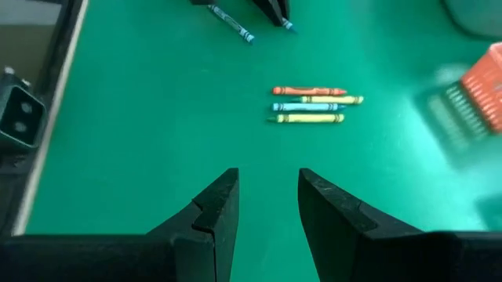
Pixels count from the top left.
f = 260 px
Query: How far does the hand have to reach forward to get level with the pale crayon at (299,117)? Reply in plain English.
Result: Counting only the direction the gripper points, the pale crayon at (299,117) is ahead of the jaw tips by 17.6 cm.
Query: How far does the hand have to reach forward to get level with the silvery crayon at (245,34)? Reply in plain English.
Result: Counting only the direction the gripper points, the silvery crayon at (245,34) is ahead of the jaw tips by 24.6 cm.
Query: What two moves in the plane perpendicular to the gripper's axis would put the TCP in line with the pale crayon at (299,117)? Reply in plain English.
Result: In gripper coordinates, pointing the fingers straight at the pale crayon at (299,117) calls for a shift of 4.3 cm to the right and 2.1 cm down.
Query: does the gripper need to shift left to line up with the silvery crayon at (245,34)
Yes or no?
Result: yes
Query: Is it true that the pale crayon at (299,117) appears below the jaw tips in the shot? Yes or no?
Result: No.
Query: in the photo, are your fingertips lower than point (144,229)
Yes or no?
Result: No.
